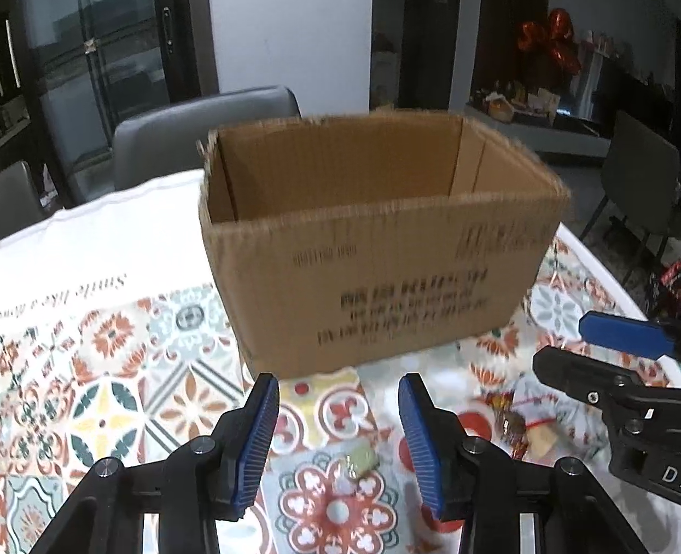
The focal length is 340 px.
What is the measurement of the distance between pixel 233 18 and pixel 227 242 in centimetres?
121.2

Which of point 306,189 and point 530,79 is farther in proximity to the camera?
point 530,79

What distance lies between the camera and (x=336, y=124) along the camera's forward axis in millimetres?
263

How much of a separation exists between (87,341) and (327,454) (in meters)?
0.27

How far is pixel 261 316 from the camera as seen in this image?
0.19 meters

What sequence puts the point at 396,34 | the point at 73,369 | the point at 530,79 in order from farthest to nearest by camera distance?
the point at 396,34 > the point at 530,79 > the point at 73,369

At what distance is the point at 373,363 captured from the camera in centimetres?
26.8

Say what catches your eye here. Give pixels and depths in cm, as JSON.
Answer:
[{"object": "small green-wrapped candy", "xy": [359, 462], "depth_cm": 20.3}]

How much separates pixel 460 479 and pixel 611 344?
0.447 ft

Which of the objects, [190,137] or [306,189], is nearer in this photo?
[306,189]

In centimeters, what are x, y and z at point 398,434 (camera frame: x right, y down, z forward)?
(4.3, 11.5, 22.4)

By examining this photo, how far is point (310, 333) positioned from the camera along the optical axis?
0.700 ft

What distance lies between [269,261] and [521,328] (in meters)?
0.25

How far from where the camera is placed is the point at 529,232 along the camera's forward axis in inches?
7.69

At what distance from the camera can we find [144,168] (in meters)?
0.53

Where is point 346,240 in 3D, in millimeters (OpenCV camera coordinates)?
(3, -18, 165)

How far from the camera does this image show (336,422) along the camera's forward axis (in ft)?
0.76

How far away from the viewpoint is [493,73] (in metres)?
2.00
